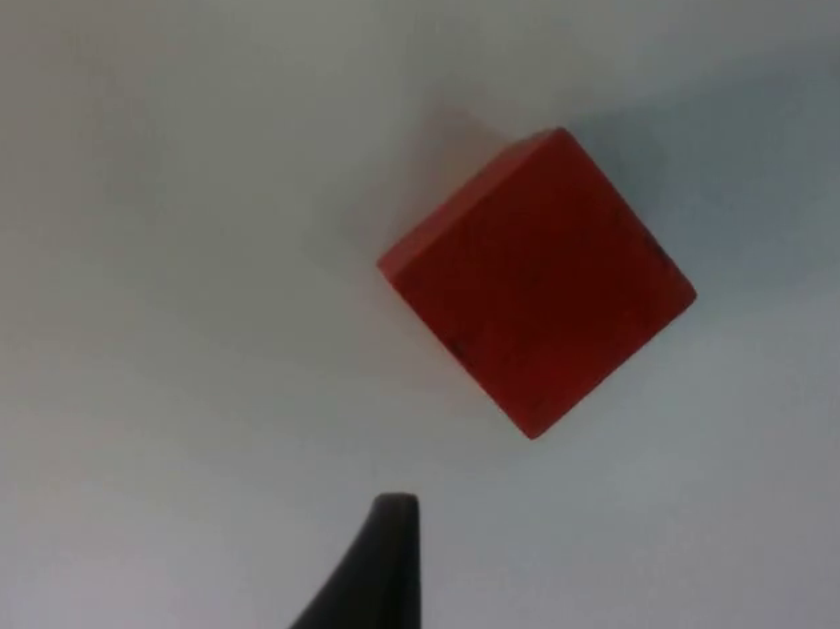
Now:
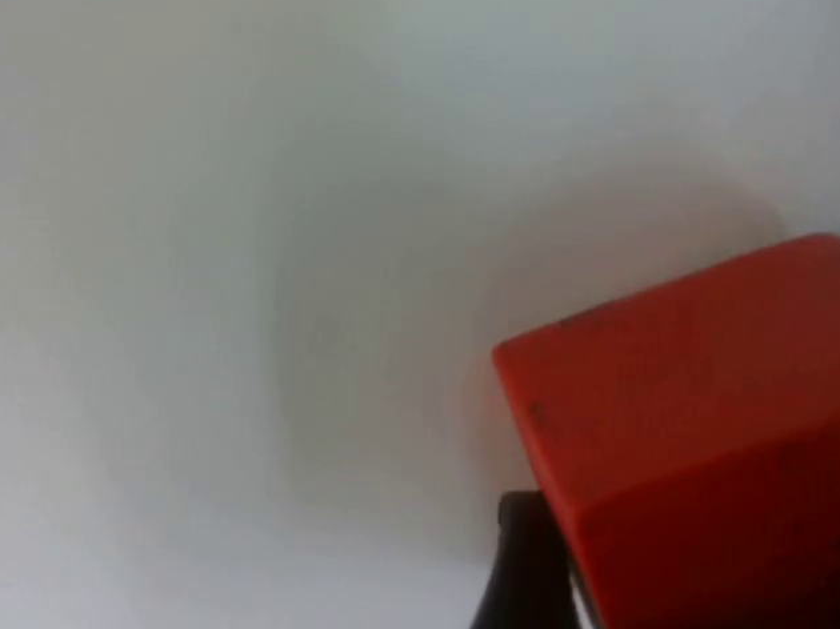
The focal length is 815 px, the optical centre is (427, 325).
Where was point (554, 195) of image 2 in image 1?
[399, 160]
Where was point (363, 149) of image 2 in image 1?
[293, 155]
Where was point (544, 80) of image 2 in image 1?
[379, 102]
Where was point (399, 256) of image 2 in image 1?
[324, 208]
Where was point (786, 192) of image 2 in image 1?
[527, 134]
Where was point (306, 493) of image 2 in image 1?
[302, 349]
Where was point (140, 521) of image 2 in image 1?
[216, 378]
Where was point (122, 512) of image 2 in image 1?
[205, 374]
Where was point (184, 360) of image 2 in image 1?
[223, 284]
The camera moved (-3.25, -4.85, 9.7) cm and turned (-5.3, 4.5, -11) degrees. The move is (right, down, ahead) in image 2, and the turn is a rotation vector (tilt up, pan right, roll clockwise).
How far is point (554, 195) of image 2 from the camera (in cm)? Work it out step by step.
In image 1: (399, 160)
Lens distortion: small
With the camera's turn undone = (399, 160) rotated by (5.3, -4.5, 11) degrees = (374, 71)
Disparity in x = 374 - 554 = -180 px
Pixels from centre = 374 - 427 = -53 px
Depth = (focal length × move right - pixels from centre × move ahead) / disparity = (815 × (-3.25) - (-53) × 9.7) / (-180) = (-2648.75 - (-514.1)) / (-180) = -2134.65 / (-180) = 11.9 cm
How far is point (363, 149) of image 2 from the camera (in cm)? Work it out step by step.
In image 1: (293, 155)
Lens distortion: small
With the camera's turn undone = (293, 155) rotated by (5.3, -4.5, 11) degrees = (266, 42)
Disparity in y = 42 - 149 = -107 px
Pixels from centre = 42 - 325 = -283 px
Depth = (focal length × move down - pixels from centre × move ahead) / disparity = (815 × (-4.85) - (-283) × 9.7) / (-107) = (-3952.75 - (-2745.1)) / (-107) = -1207.65 / (-107) = 11.3 cm
